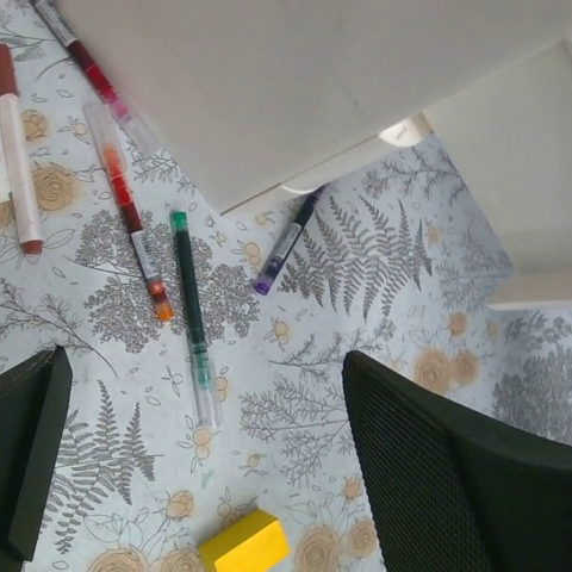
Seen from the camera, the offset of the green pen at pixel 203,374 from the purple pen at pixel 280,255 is 5.4 cm to the left, 7.9 cm down and 3.2 cm back.
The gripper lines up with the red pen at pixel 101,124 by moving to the left.
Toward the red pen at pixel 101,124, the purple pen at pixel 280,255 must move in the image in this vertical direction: up.
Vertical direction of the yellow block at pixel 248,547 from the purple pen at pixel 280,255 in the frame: down
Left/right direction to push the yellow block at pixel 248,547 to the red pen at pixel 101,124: left.
